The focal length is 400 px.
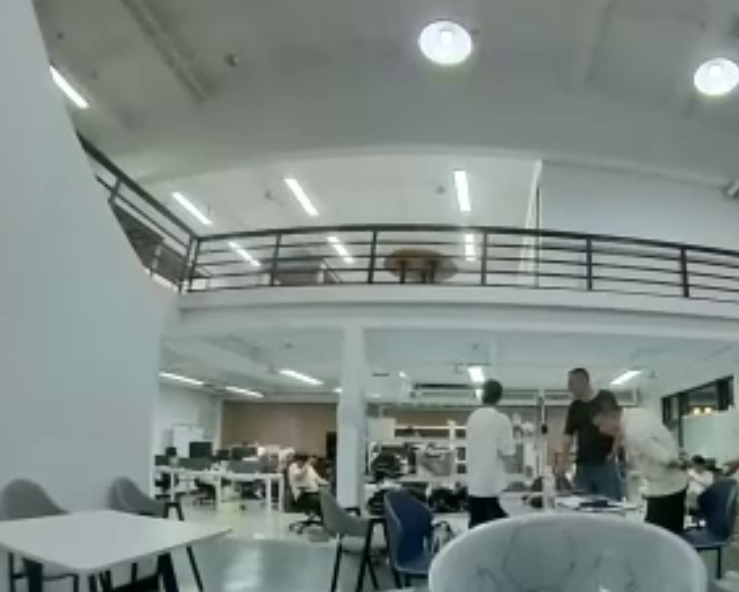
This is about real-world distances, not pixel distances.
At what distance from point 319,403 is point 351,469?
3745mm

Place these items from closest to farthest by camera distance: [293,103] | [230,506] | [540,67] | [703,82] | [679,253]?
[703,82] → [679,253] → [540,67] → [293,103] → [230,506]

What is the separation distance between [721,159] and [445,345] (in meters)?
4.651

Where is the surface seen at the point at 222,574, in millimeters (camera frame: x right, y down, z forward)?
(-1429, 2164, 3041)

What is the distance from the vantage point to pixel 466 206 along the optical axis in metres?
7.166

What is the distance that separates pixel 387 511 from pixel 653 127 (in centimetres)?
555.2

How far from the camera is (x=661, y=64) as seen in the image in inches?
154.78

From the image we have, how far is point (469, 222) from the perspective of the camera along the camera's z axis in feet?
24.785

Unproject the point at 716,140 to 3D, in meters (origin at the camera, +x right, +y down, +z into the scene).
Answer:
(4.390, -2.531, 4.105)

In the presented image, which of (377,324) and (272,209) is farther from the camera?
(272,209)

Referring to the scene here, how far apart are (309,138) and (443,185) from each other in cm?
231.2

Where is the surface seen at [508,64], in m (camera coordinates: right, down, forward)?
(1.498, -3.047, 4.827)

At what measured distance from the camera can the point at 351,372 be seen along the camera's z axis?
4179 mm

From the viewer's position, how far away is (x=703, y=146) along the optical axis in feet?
13.661

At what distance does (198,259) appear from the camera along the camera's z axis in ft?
19.991

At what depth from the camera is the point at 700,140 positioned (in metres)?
4.178

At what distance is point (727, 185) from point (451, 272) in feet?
13.393

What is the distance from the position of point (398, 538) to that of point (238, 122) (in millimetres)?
5828

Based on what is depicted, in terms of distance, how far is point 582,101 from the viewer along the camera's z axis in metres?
4.686

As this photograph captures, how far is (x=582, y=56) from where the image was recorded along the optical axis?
4.315m

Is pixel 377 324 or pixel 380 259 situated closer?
pixel 377 324

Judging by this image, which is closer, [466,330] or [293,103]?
[466,330]

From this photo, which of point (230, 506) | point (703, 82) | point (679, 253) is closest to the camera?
point (703, 82)
